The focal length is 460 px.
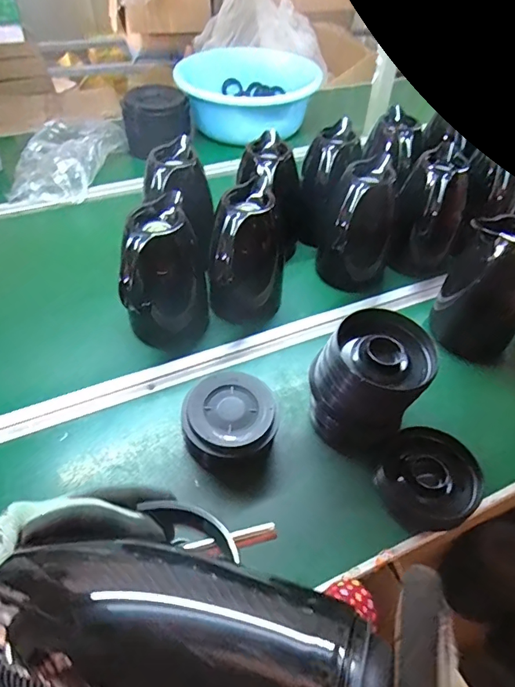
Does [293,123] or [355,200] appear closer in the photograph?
[355,200]

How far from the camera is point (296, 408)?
0.67 m

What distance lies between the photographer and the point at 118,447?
2.007 feet

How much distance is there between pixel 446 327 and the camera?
74.4 centimetres

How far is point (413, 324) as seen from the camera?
548 mm

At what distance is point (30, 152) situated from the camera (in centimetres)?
107.2

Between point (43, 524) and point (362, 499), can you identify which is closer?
point (43, 524)

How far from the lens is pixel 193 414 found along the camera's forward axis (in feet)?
1.89

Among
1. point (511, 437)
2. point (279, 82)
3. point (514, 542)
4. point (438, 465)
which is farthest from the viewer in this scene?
point (279, 82)

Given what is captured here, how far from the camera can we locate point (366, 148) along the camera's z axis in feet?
3.00

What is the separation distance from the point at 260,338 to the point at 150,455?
25.2 cm

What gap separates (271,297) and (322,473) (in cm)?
30.7

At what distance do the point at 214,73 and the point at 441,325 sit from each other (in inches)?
38.61

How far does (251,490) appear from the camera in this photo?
0.59 metres

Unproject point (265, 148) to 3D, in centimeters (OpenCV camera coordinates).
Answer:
(1.4, -34.0, 80.3)

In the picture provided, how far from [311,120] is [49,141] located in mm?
661

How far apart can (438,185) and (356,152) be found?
0.17 meters

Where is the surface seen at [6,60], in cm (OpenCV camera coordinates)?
(-87.7, -99.0, 161.0)

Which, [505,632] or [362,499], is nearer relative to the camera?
[362,499]

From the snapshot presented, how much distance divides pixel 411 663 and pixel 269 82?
4.894 ft

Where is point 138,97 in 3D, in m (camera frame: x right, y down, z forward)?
(-0.278, -0.574, 1.073)

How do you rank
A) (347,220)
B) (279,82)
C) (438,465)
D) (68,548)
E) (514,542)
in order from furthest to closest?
(279,82), (514,542), (347,220), (438,465), (68,548)

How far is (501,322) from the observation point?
0.70 m
